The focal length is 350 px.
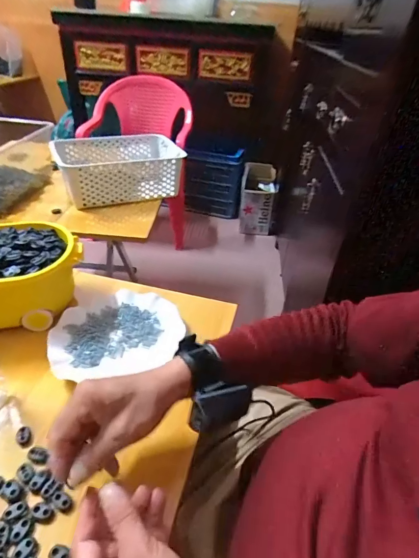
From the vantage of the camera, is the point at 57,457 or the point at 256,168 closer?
the point at 57,457

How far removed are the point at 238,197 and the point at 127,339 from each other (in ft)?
4.717

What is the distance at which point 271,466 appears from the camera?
15.99 inches

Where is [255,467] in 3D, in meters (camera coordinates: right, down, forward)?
(0.053, 0.217, 0.406)

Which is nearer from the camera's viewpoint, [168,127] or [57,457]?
[57,457]

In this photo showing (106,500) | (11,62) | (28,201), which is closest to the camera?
(106,500)

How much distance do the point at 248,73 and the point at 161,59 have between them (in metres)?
0.398

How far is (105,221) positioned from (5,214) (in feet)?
0.726

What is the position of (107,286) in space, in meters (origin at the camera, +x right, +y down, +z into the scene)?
(-0.182, 0.013, 0.633)

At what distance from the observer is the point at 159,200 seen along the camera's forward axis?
3.035ft

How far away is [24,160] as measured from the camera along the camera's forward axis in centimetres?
107.8

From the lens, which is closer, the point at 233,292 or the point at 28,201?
the point at 28,201

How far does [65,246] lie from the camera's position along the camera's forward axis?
1.748 feet

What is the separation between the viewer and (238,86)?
66.01 inches

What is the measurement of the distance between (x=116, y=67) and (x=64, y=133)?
16.61 inches

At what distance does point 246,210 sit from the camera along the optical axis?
5.853ft

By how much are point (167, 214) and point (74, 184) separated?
100.4 cm

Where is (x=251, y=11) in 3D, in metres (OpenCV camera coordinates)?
(0.246, -1.553, 2.049)

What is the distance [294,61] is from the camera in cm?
148.2

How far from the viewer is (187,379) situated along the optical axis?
0.351 meters

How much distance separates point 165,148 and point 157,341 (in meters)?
0.682

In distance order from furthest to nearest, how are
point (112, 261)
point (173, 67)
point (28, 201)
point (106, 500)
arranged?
point (173, 67) > point (112, 261) > point (28, 201) > point (106, 500)

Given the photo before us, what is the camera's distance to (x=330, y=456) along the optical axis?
40.0cm
